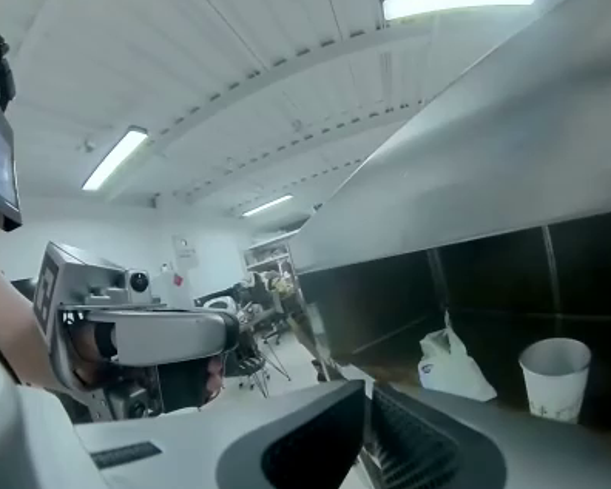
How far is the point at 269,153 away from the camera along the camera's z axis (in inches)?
140.34

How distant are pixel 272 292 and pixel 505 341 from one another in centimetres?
364.8

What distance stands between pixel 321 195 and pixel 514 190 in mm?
4439

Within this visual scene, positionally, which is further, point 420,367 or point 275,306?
point 275,306

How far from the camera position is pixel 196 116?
7.725 ft

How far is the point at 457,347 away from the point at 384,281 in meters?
0.34

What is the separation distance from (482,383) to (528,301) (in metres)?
0.31

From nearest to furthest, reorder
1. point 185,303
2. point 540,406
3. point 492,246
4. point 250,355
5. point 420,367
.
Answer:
point 540,406 → point 420,367 → point 492,246 → point 250,355 → point 185,303

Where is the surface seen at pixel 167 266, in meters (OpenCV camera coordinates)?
(-2.119, 0.296, 3.514)

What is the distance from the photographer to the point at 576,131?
4.4cm

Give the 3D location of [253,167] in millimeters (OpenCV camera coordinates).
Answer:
(-839, -1205, 3723)

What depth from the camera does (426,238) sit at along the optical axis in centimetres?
14.0

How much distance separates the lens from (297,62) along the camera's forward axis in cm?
189.3

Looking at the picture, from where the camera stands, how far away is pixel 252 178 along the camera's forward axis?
12.973 feet

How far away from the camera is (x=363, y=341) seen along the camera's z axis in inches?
21.40

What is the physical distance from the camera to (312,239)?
1.261 ft

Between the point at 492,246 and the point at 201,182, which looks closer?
the point at 492,246

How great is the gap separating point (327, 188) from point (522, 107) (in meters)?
4.43

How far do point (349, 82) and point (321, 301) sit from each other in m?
2.59

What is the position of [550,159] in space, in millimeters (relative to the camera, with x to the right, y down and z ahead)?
(92, -37, 56)

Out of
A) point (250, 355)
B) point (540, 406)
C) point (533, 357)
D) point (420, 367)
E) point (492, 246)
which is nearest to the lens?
point (540, 406)

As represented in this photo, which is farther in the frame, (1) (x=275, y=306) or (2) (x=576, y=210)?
(1) (x=275, y=306)

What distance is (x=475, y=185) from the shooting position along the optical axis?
9.6 cm
